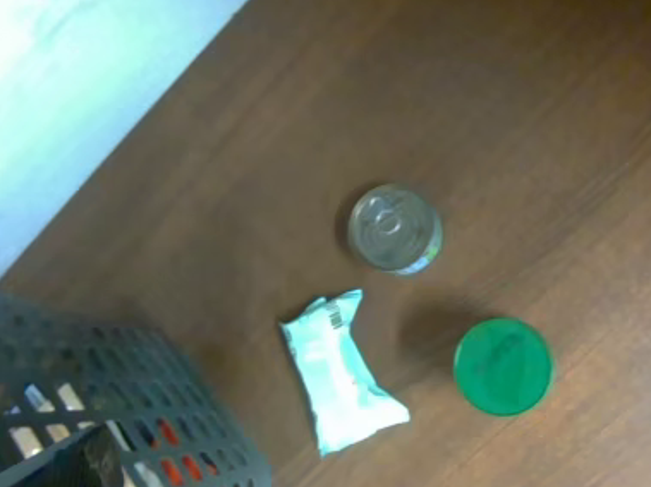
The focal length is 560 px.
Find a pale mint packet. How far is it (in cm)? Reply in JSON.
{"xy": [358, 408], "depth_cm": 45.3}
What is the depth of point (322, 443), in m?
0.47
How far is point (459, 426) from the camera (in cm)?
45.7
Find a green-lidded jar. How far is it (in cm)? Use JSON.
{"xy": [502, 355], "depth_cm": 37.5}
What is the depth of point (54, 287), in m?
0.60
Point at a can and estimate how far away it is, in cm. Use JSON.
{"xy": [395, 227], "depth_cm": 46.8}
